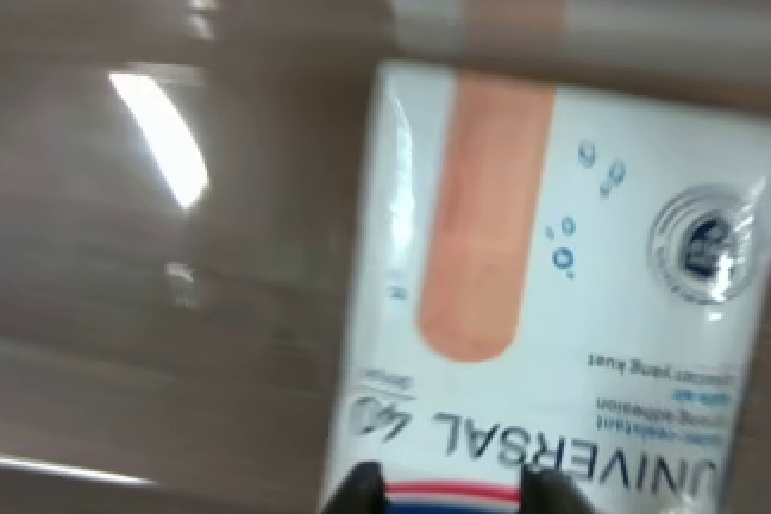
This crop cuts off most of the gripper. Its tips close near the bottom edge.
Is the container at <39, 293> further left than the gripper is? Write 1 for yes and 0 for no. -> 1
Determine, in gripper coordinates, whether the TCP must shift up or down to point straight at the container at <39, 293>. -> down
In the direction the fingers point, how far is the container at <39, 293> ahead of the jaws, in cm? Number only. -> 11.2
